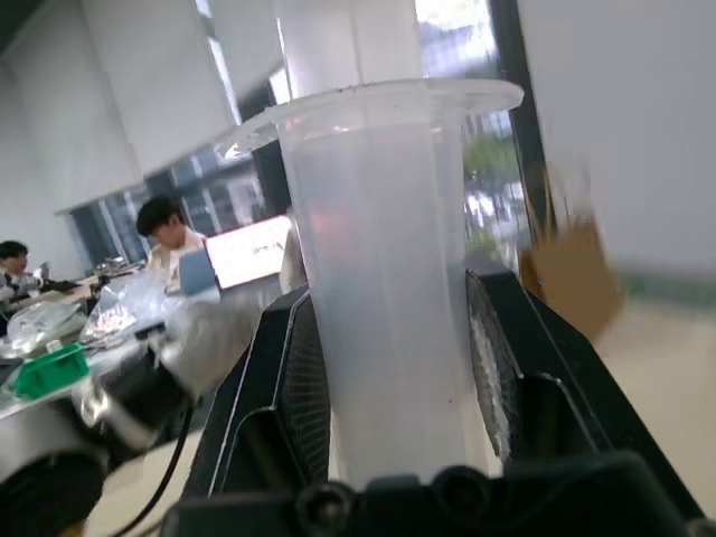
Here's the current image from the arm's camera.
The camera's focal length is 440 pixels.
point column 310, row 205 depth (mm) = 83
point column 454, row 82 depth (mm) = 76
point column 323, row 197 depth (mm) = 82
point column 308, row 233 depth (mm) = 85
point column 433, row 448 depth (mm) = 92
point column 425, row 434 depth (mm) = 91
